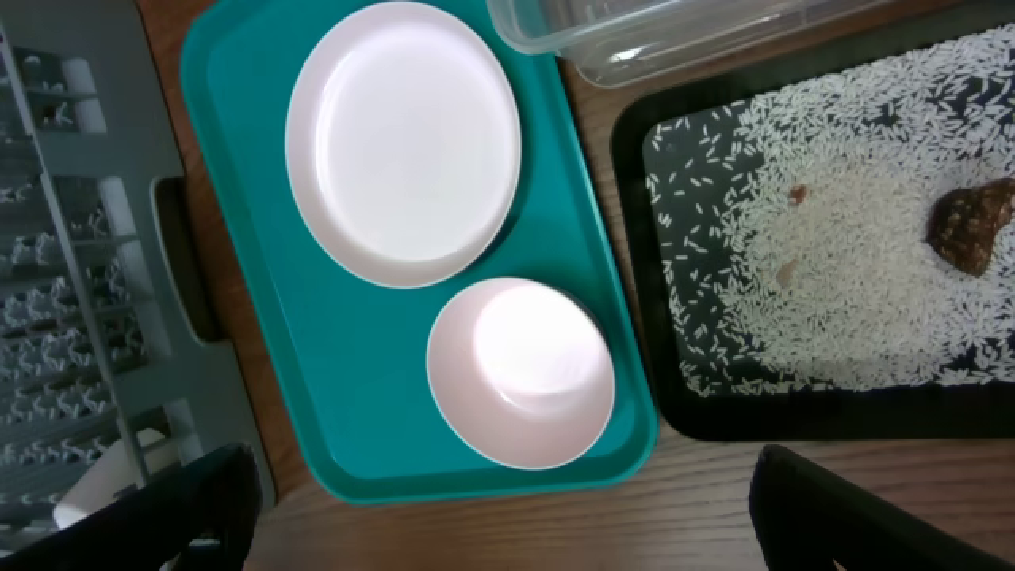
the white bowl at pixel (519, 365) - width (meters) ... 0.126
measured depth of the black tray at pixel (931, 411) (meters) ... 0.260
